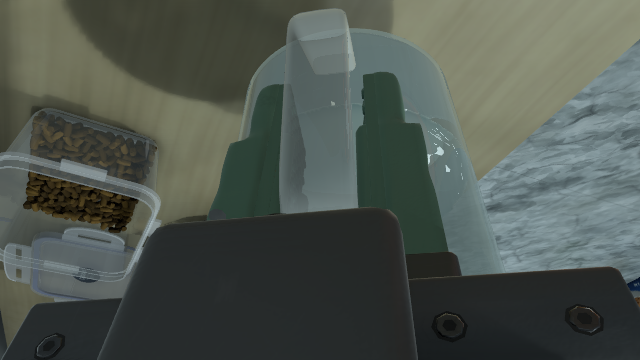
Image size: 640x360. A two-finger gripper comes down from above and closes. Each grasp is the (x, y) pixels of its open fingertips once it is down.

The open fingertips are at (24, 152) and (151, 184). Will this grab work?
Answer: Yes

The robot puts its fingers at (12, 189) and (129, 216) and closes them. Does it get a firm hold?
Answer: No

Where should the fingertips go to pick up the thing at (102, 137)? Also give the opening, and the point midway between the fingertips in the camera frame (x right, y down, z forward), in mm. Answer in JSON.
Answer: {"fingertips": [[24, 156], [149, 189]], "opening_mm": 90, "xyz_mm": [-177, -5, 369]}

